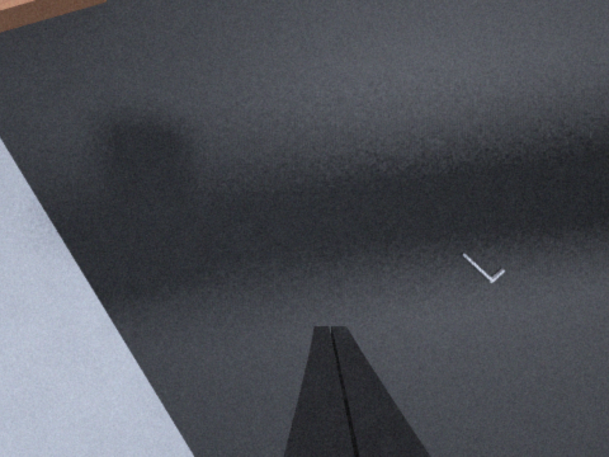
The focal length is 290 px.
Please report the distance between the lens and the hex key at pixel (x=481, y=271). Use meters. 0.206 m
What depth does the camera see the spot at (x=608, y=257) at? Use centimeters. 20.7 cm
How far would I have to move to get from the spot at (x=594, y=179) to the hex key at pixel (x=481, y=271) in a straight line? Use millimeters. 94 mm
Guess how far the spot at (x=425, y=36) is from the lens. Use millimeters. 171 mm
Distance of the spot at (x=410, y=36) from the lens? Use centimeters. 17.1 cm
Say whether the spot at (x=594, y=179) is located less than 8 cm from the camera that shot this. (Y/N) N
